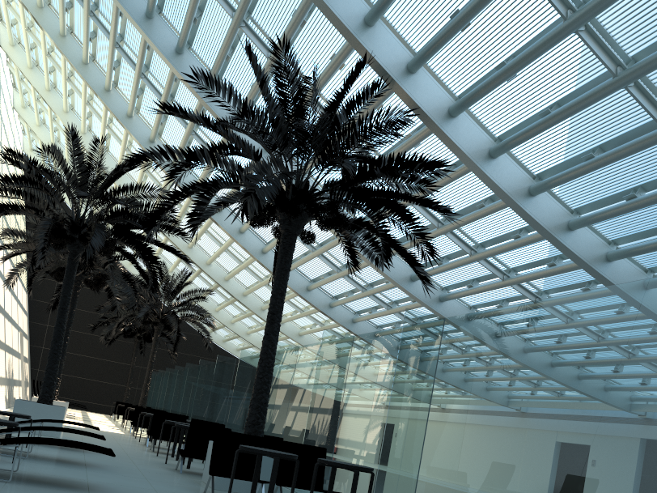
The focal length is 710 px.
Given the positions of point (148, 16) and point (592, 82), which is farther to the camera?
point (148, 16)

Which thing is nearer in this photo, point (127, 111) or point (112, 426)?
point (127, 111)

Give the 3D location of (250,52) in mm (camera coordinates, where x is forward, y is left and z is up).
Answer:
(10806, 1117, 2705)

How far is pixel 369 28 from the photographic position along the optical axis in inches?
468

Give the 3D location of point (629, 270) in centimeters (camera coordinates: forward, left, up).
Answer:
(1287, -541, -45)

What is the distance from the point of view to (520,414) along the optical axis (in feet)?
20.7

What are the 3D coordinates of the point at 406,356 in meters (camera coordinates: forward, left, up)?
(7.98, -0.89, -1.24)

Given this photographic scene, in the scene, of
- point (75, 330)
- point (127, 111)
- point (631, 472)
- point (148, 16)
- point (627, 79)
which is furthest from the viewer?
point (75, 330)

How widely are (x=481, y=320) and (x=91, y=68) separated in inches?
729

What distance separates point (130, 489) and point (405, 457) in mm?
3316

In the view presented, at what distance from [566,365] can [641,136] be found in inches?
211

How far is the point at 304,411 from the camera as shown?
1217 centimetres

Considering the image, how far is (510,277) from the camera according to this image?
15.5m

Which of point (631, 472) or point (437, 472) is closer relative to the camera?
point (631, 472)

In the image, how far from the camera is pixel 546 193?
1252 centimetres

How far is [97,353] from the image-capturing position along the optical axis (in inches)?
1521

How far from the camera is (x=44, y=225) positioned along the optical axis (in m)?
14.5

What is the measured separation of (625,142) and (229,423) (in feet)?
31.9

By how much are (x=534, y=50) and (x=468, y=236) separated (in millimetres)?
5984

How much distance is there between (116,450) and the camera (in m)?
13.7

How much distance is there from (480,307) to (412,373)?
36.0ft

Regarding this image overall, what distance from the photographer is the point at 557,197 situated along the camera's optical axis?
41.7 feet

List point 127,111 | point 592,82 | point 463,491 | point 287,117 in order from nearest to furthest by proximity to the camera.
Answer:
point 463,491
point 592,82
point 287,117
point 127,111
